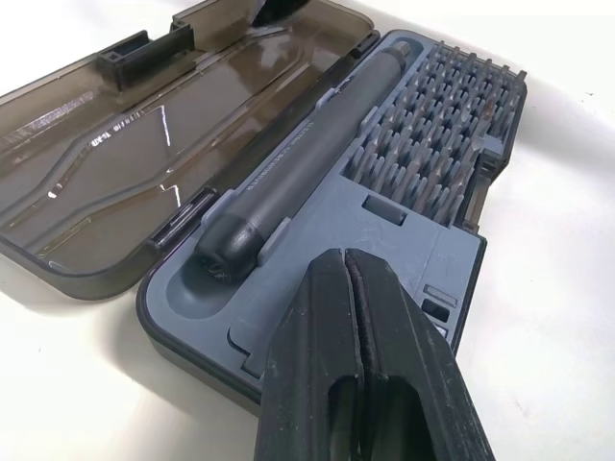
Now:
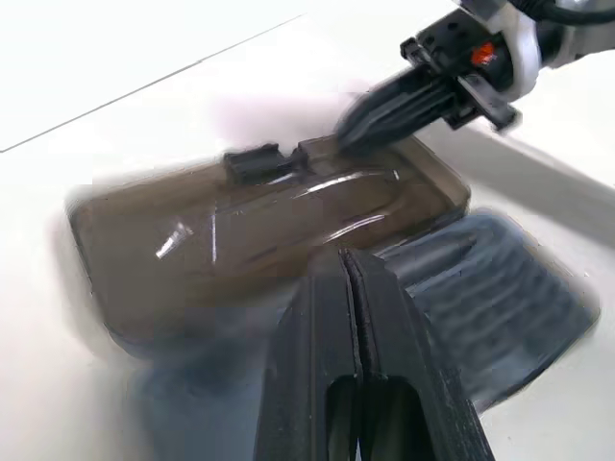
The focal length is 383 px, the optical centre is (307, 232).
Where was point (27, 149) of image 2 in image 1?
out of view
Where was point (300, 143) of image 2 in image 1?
[175, 17]
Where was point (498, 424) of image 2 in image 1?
hidden
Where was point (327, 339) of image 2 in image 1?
on the gripper
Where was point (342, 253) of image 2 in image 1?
on the gripper
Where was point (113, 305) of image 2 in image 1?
out of view
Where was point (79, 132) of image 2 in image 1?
out of view
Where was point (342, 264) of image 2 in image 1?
on the gripper
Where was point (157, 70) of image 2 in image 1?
out of view
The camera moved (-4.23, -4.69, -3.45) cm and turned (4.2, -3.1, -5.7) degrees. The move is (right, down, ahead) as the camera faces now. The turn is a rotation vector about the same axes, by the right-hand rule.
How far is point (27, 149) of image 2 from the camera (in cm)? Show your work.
In image 1: out of view, so can't triangulate
Depth by eye: about 20.4 cm
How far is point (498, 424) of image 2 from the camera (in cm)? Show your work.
In image 1: hidden, so can't triangulate
Depth by eye: about 14.7 cm
